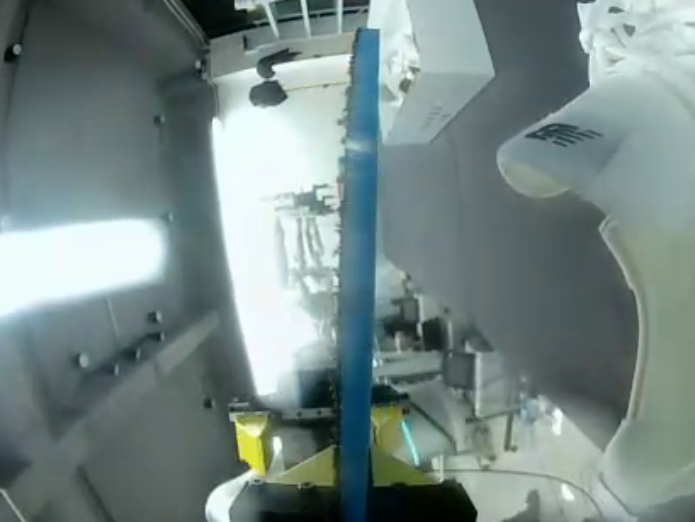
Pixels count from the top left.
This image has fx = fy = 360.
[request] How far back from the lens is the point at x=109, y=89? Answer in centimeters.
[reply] I'd say 270.1 cm.
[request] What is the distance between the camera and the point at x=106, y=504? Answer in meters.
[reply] Roughly 1.725 m.
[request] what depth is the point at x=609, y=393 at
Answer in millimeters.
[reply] Roughly 241 mm from the viewpoint.
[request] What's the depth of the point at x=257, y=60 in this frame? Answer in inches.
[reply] Close to 173.3 in.
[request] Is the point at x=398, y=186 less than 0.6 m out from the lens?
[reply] no
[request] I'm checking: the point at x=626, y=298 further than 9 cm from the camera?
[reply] yes
